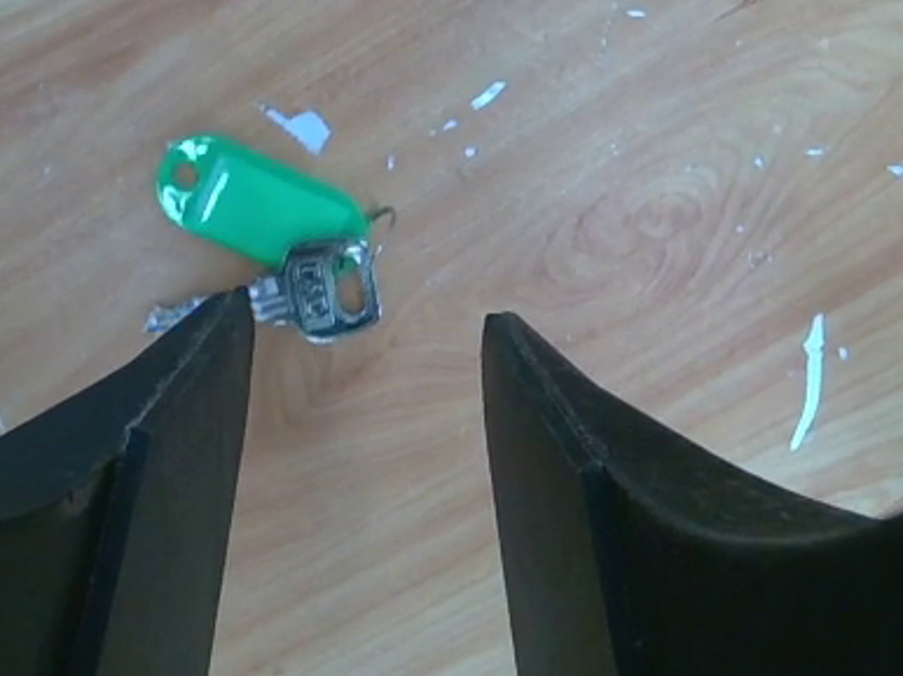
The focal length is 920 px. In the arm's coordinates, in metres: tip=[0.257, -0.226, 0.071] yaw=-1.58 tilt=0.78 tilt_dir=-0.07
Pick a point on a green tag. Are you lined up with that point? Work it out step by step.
Green tag: pixel (223, 190)
Where the gripper would land, going straight down: (348, 269)
Offset right in the image ≈ -0.028 m
Offset up in the image ≈ 0.017 m
Image right, in the arm's axes = (cos(yaw), sin(yaw)) = (cos(-1.58), sin(-1.58)) = (-0.009, -1.000)
Image up, in the arm's axes = (-sin(yaw), cos(yaw)) = (1.000, -0.009)
Move = offset right × image right + offset up × image up = -0.028 × (-0.009, -1.000) + 0.017 × (1.000, -0.009) = (0.017, 0.028) m
Goal = tip + move = (0.257, -0.226) + (0.017, 0.028) = (0.274, -0.198) m
Distance to move = √(0.017² + 0.028²) = 0.033 m
Lined up (within 0.02 m)? 0.033 ≥ 0.02, so no
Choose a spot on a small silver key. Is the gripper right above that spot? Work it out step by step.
Small silver key: pixel (295, 295)
Where the gripper would land, going straight down: (348, 269)
Offset right in the image ≈ -0.012 m
Offset up in the image ≈ -0.006 m
Image right, in the arm's axes = (cos(yaw), sin(yaw)) = (cos(-1.58), sin(-1.58)) = (-0.009, -1.000)
Image up, in the arm's axes = (-sin(yaw), cos(yaw)) = (1.000, -0.009)
Move = offset right × image right + offset up × image up = -0.012 × (-0.009, -1.000) + (-0.006) × (1.000, -0.009) = (-0.006, 0.012) m
Goal = tip + move = (0.257, -0.226) + (-0.006, 0.012) = (0.251, -0.214) m
Distance to move = √((-0.006)² + 0.012²) = 0.013 m
Lined up (within 0.02 m)? 0.013 < 0.02, so yes
